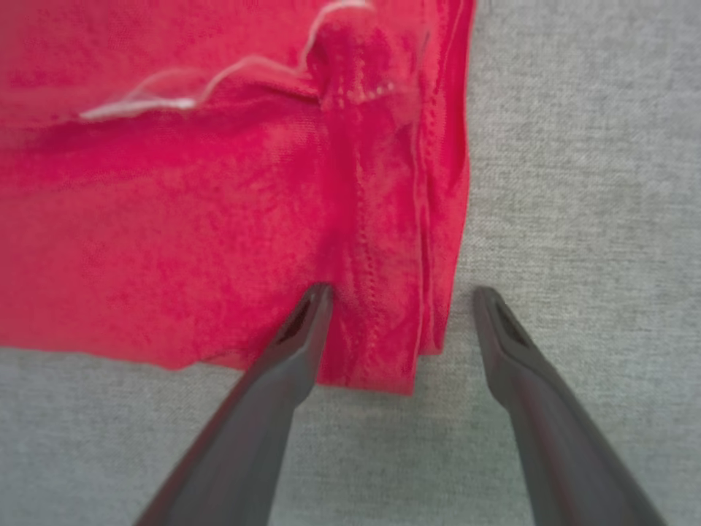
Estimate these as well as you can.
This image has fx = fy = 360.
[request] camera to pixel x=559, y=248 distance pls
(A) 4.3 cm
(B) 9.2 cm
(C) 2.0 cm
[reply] B
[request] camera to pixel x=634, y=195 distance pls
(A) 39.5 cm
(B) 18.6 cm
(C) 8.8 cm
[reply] C
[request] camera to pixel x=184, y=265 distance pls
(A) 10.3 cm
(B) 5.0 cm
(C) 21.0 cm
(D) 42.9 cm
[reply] A
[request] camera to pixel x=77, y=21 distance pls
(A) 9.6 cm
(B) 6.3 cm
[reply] A
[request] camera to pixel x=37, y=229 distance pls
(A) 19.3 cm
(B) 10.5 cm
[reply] B
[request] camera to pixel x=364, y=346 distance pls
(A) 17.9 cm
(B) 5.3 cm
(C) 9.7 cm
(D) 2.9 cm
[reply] C
